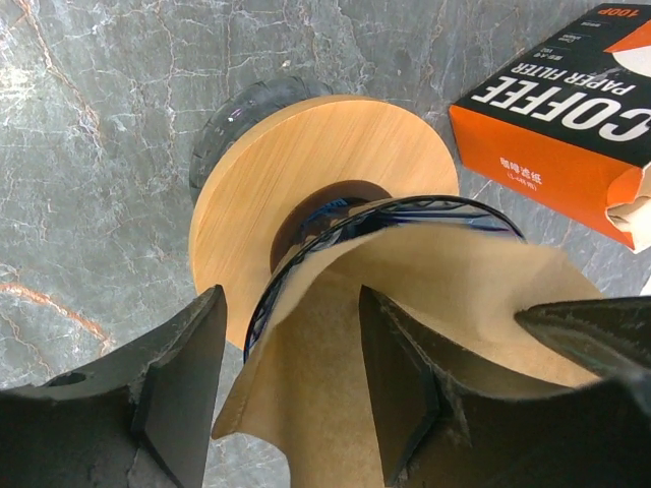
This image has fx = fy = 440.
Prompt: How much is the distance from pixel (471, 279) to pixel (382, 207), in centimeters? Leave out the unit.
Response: 3.4

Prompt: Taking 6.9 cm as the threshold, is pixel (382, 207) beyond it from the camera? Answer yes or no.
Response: yes

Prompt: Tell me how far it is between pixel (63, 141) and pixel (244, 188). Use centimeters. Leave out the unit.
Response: 12.5

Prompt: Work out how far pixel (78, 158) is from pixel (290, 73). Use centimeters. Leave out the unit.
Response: 12.4

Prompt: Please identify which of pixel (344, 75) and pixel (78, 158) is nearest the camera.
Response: pixel (78, 158)

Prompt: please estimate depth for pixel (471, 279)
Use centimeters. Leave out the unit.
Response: 13.4

